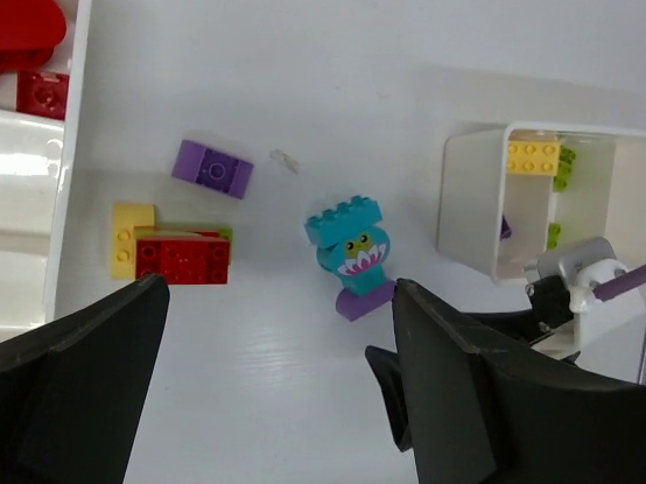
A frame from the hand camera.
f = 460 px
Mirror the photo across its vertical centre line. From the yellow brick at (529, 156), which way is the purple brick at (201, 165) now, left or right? right
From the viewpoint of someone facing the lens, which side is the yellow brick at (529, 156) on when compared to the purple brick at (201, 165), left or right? left
